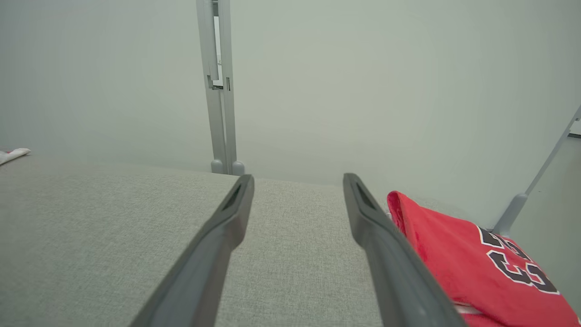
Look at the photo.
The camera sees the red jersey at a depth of 22.9 cm.
